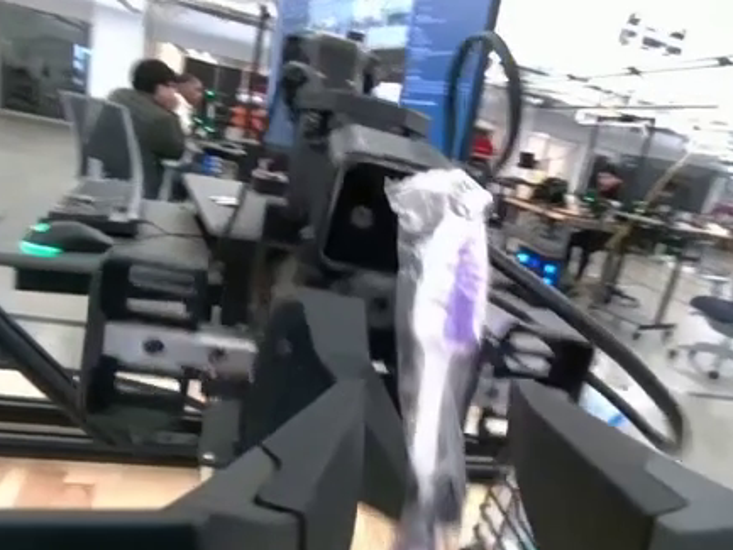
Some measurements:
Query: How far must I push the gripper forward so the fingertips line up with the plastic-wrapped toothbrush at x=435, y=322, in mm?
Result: For the fingertips to be even with the plastic-wrapped toothbrush at x=435, y=322, the arm must advance 14 millimeters.
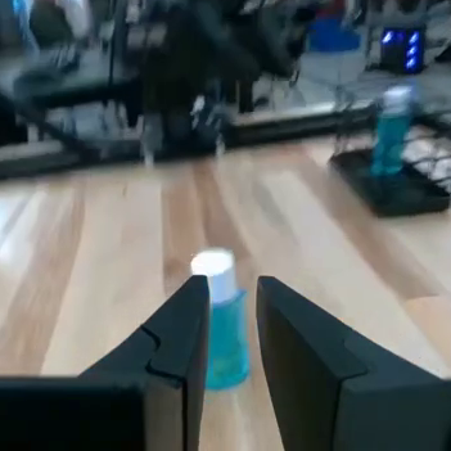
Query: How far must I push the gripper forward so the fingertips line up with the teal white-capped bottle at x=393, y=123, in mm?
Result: For the fingertips to be even with the teal white-capped bottle at x=393, y=123, the arm must advance 354 millimeters.
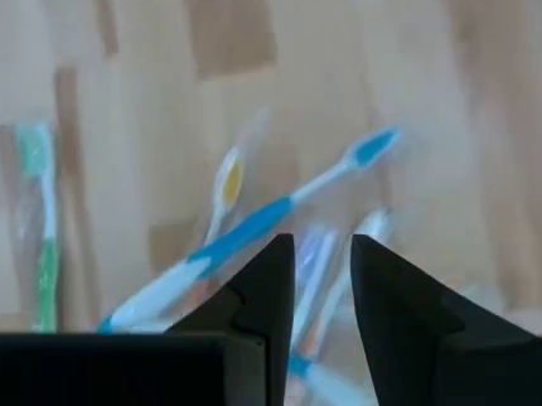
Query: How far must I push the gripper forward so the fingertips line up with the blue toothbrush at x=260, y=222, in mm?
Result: For the fingertips to be even with the blue toothbrush at x=260, y=222, the arm must advance 89 millimeters.
